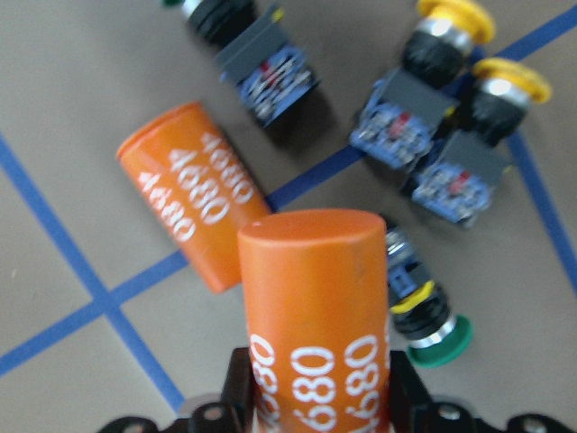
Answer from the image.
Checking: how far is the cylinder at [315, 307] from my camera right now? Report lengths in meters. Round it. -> 0.11 m, roughly.
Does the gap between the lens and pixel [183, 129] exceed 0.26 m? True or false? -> False.
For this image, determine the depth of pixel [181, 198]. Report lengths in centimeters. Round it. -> That's 18 cm.
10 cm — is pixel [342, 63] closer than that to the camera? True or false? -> False.
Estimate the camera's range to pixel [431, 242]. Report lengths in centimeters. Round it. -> It's 23 cm away.
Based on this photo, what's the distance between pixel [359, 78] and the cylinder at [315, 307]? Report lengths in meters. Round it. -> Roughly 0.14 m in a straight line.
